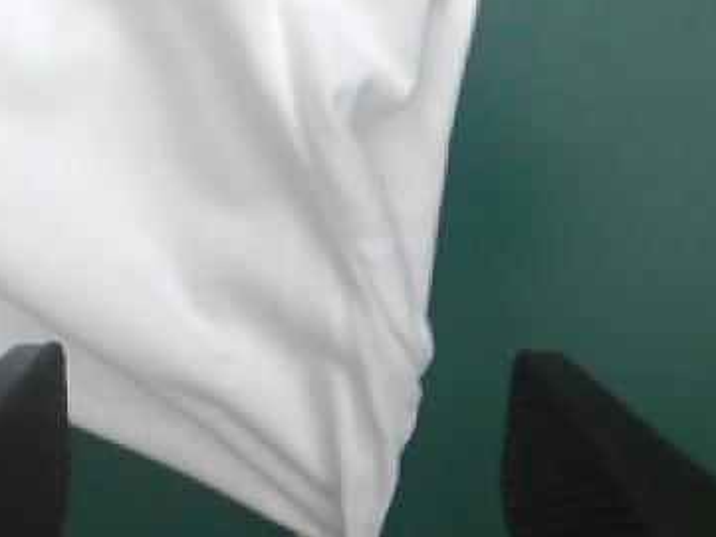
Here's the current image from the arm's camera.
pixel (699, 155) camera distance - 24.7 centimetres.
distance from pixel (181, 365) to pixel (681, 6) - 15.3 centimetres.
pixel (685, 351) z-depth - 26.0 centimetres.
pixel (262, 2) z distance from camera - 23.7 centimetres.
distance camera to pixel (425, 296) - 25.3 centimetres.
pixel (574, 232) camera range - 25.4 centimetres.
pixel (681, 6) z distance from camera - 23.8 centimetres.
